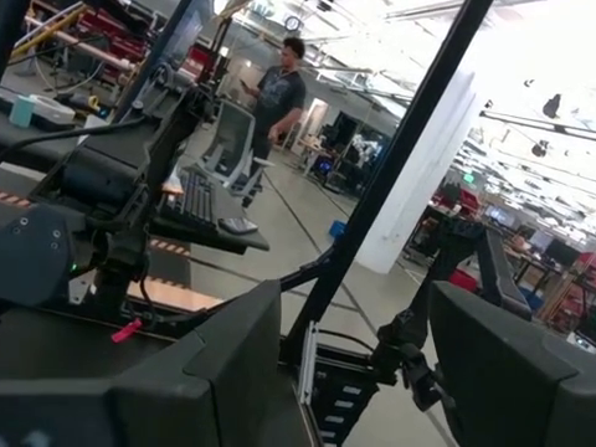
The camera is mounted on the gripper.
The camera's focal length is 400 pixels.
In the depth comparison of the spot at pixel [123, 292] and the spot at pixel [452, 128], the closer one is the spot at pixel [123, 292].
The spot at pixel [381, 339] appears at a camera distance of 90.4 cm.
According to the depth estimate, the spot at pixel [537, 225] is 477.9 cm from the camera.
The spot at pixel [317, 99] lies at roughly 553.5 cm from the camera.
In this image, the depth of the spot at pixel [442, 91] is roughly 66.7 cm.
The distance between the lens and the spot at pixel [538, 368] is 5.9 cm.
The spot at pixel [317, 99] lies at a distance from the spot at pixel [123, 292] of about 520.8 cm.
